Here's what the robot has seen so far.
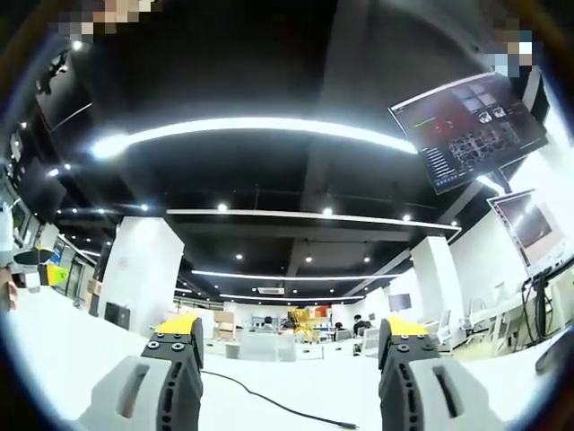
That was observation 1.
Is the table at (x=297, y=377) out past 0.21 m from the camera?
yep

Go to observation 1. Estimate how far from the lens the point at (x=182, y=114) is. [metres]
1.75

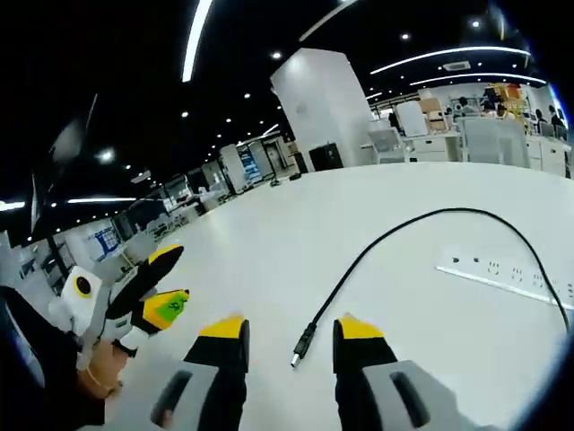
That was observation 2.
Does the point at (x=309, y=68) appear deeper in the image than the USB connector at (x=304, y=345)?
yep

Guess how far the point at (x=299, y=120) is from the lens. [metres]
2.74

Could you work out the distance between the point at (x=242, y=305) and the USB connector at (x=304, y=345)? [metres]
0.15

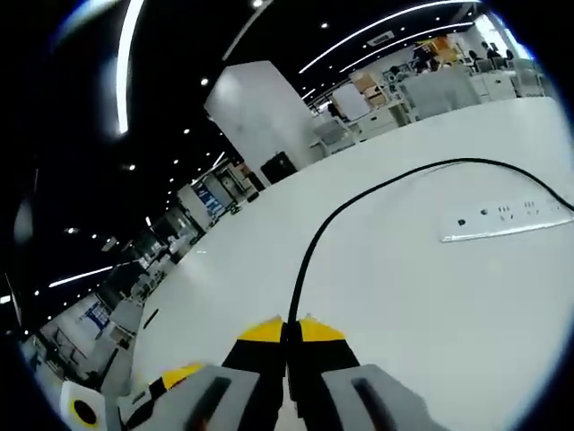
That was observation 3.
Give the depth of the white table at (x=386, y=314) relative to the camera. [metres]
0.14

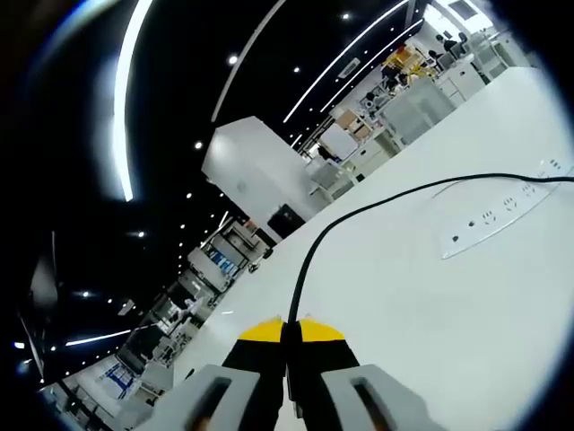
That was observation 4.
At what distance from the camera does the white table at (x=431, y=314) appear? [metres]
0.15

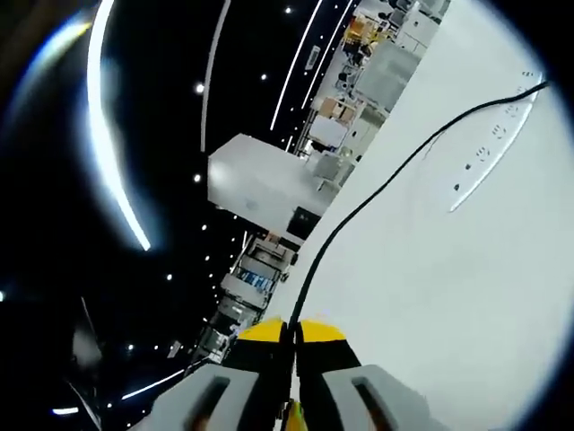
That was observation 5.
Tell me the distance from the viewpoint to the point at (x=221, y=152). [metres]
2.82

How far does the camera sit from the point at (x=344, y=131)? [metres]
1.91

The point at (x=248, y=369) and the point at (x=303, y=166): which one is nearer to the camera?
point at (x=248, y=369)

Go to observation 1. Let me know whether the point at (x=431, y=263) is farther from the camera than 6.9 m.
nope

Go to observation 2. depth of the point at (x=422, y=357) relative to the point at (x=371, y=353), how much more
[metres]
0.04

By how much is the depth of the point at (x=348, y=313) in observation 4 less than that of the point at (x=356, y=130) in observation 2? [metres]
2.16

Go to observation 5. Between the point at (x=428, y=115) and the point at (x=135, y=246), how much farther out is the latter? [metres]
2.09

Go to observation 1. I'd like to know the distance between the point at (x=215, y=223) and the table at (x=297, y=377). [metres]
3.42

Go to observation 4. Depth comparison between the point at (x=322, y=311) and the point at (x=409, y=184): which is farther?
point at (x=409, y=184)

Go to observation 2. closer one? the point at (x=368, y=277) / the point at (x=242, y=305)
point at (x=368, y=277)

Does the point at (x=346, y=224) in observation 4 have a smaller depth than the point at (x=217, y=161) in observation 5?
yep

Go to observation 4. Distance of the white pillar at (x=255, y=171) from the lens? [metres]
2.68

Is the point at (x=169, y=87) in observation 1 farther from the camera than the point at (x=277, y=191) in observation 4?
nope

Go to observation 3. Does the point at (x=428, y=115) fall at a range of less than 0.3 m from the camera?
nope

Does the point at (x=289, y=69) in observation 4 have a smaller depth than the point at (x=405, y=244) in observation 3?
nope

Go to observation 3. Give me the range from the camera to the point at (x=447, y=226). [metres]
0.16

